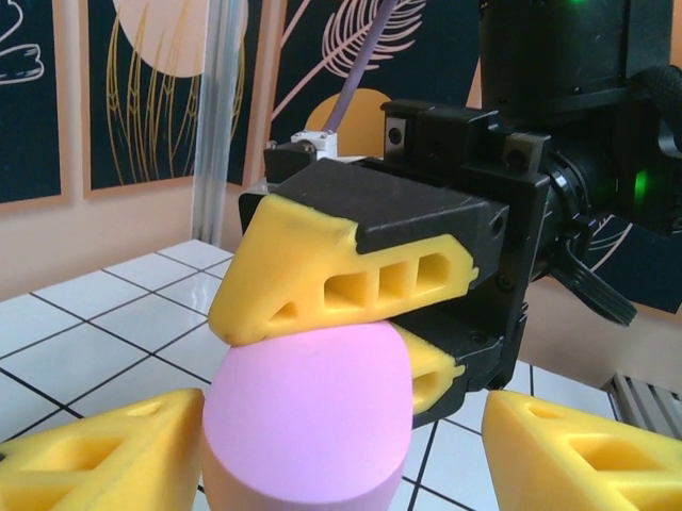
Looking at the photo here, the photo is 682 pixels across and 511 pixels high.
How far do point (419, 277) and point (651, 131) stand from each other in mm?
143

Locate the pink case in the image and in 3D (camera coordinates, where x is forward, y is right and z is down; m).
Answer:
(310,427), at (0.075, -0.005, 0.030)

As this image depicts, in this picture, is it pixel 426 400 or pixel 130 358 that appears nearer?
pixel 426 400

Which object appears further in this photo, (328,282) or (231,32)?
(231,32)

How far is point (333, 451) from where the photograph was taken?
0.235 feet

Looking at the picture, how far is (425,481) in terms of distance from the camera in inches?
14.48

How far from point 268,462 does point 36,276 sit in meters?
0.597

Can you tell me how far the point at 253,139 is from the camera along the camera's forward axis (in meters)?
0.737

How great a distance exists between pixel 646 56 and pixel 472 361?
0.482 feet

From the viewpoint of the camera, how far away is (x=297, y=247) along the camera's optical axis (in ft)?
0.313

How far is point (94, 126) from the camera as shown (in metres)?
0.548

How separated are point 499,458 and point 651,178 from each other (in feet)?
0.532

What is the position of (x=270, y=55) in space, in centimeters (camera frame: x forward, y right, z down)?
(68.7, -11.3, -33.1)

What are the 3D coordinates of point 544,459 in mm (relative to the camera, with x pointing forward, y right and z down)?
(66, 32, 32)

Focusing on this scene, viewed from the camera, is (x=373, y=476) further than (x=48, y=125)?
No

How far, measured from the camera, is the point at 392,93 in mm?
636

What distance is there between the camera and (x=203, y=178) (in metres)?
0.765

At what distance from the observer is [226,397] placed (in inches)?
3.14
